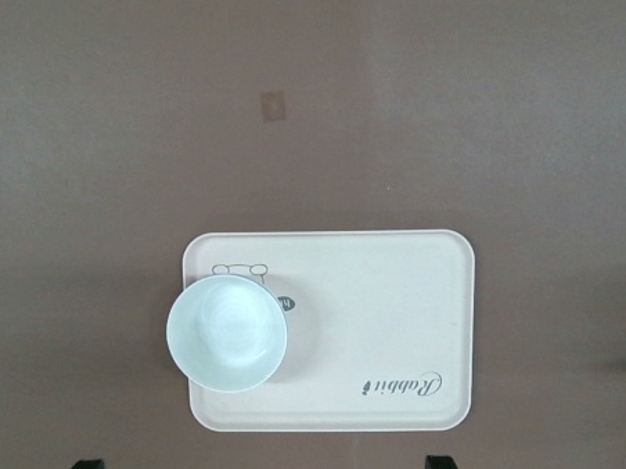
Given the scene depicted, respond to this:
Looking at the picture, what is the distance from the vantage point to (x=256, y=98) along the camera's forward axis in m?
0.557

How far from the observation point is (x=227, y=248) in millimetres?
569

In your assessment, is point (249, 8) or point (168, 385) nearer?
point (249, 8)

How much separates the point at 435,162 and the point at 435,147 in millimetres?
15

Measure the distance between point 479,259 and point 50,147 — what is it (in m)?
0.468

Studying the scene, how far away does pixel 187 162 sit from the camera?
0.564m

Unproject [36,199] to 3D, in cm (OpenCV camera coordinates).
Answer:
(-29.7, -3.7, 57.0)

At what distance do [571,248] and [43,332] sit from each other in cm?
57.8

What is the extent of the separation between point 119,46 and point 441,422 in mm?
525

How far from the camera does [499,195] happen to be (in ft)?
1.842

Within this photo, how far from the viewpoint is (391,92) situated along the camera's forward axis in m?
0.554

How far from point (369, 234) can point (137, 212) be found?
0.246 meters

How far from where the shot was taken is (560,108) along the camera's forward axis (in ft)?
1.814

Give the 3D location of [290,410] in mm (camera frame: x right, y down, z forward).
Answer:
(-25, 195, 583)

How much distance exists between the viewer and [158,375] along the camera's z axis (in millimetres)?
584

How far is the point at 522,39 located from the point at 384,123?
0.521 ft

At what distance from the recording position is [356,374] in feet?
1.897

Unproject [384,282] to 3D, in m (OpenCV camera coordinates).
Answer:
(0.075, 0.052, 0.569)

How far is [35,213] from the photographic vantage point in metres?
0.571
